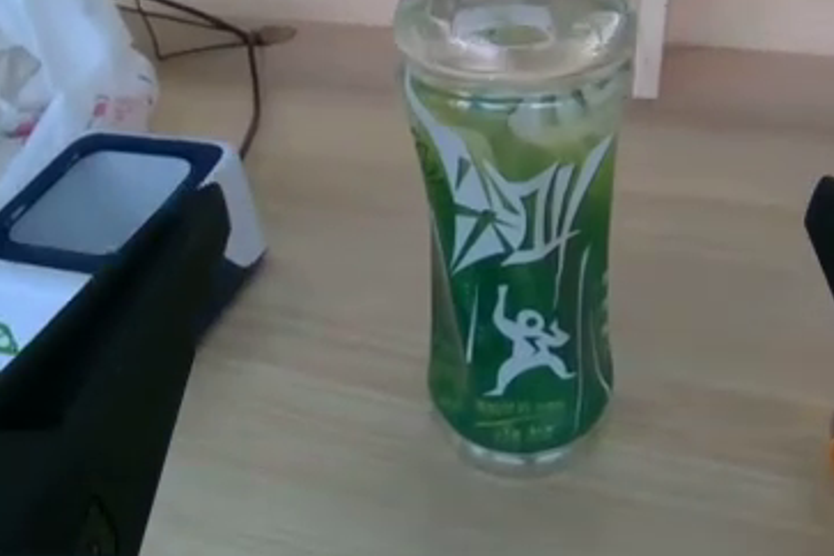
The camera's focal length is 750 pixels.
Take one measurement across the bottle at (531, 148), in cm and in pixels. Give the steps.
Actual size ~ 5.4 cm
Edge pixels: (417, 148), (614, 148)
Size in pixels = 614 - 417 = 197 px
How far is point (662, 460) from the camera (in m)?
0.298
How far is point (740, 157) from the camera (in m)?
0.479
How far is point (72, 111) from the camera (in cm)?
44.9
